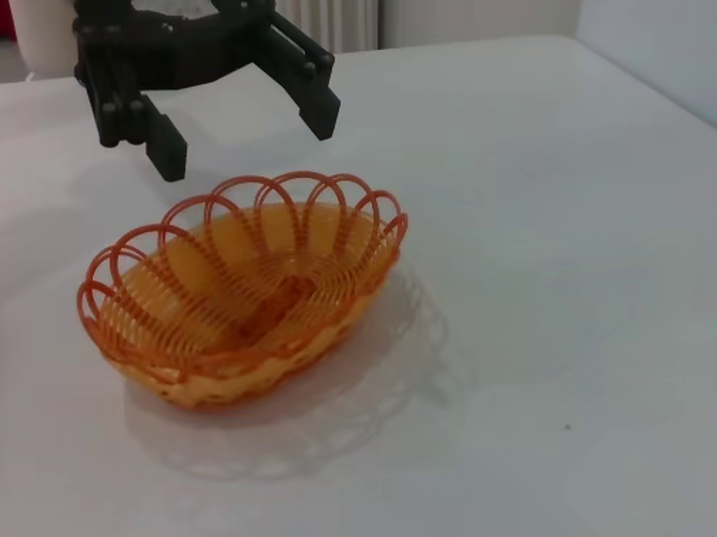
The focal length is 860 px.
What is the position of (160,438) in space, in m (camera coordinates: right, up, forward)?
(-0.082, -0.070, 0.358)

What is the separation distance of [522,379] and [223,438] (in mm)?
136

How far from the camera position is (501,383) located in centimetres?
38.6

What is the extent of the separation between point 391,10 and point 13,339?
153.0 cm

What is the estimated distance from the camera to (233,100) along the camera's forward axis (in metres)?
0.678

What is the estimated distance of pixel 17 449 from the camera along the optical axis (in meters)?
0.352

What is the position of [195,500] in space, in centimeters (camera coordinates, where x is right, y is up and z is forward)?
(-6.2, -8.9, 32.9)

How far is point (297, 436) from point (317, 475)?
0.024 metres

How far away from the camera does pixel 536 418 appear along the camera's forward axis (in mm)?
367

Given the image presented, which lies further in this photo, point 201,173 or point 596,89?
point 596,89

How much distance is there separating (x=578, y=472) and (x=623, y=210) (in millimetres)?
232

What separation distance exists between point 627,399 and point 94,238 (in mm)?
303

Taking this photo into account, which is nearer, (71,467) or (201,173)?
(71,467)

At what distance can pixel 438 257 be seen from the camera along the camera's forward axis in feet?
1.575

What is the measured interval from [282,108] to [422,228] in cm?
20.8

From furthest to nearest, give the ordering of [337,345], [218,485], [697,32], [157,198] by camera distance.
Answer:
[697,32] → [157,198] → [337,345] → [218,485]

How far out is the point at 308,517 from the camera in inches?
12.63

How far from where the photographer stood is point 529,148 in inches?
23.70

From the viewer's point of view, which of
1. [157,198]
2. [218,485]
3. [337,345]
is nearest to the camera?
[218,485]

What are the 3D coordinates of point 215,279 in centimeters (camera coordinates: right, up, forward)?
(-7.3, -0.6, 44.4)

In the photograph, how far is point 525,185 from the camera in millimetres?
555

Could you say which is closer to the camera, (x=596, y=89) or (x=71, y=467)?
(x=71, y=467)

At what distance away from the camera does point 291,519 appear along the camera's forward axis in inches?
12.61
